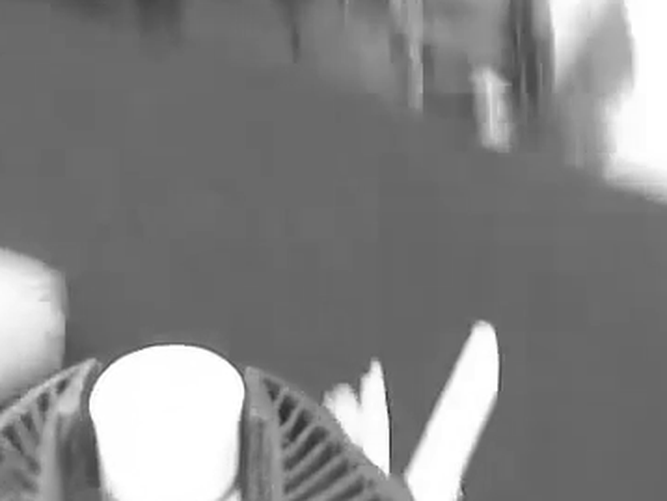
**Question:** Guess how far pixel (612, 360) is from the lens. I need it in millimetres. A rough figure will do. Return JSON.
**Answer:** {"answer_mm": 443}

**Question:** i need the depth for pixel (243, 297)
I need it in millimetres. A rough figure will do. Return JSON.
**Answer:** {"answer_mm": 410}

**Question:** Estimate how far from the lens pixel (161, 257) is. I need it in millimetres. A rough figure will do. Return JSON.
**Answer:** {"answer_mm": 411}

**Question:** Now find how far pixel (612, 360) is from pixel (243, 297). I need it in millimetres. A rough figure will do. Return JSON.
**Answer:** {"answer_mm": 187}

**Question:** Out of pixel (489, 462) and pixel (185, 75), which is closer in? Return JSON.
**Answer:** {"answer": "pixel (489, 462)"}

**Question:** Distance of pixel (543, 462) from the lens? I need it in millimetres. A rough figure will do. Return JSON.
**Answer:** {"answer_mm": 397}

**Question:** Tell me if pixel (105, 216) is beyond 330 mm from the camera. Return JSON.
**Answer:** {"answer": true}

